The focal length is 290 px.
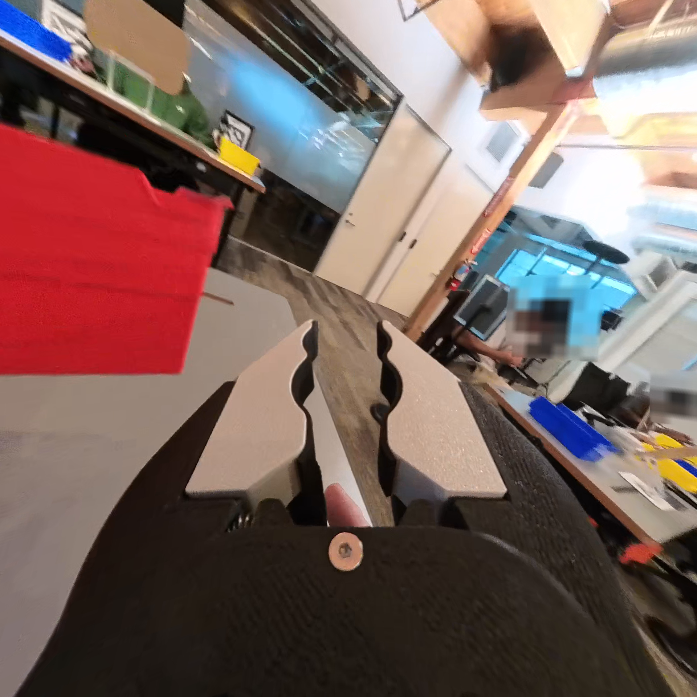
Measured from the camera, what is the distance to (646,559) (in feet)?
6.411

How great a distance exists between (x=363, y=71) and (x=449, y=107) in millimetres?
1200

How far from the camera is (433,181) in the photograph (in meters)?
4.148

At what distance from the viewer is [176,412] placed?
1.106 ft

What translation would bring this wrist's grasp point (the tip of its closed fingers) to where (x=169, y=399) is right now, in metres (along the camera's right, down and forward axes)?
(-0.212, 0.074, 0.193)

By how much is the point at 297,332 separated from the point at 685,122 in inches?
199.65

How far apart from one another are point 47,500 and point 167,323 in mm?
187

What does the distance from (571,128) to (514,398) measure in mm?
4188

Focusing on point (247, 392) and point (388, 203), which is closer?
point (247, 392)

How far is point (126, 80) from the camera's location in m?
1.435

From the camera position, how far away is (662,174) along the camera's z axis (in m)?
3.699

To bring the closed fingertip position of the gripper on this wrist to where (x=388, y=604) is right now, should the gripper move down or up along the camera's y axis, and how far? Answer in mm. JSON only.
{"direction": "down", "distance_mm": 52}

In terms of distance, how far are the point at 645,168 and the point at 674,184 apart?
0.614 meters

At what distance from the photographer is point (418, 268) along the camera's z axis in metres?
4.933

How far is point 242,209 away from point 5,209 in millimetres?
4200

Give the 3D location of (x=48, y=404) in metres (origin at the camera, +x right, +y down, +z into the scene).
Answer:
(-0.280, 0.052, 0.273)

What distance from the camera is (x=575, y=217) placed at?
12.822 feet

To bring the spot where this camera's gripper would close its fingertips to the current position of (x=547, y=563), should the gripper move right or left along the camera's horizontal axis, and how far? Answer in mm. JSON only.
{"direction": "right", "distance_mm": 36}

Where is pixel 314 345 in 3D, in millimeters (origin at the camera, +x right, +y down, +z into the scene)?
(-14, -1, 122)

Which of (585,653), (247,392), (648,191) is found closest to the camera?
(585,653)

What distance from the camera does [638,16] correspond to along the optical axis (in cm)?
239.3

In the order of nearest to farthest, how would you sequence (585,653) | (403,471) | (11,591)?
(585,653)
(403,471)
(11,591)

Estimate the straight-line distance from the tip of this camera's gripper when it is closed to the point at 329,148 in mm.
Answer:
4214

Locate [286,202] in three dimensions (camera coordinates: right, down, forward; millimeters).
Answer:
(-803, -1884, 3770)

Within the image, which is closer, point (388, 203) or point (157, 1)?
point (157, 1)

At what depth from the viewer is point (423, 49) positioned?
3293 mm

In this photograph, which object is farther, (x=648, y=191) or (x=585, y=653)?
(x=648, y=191)
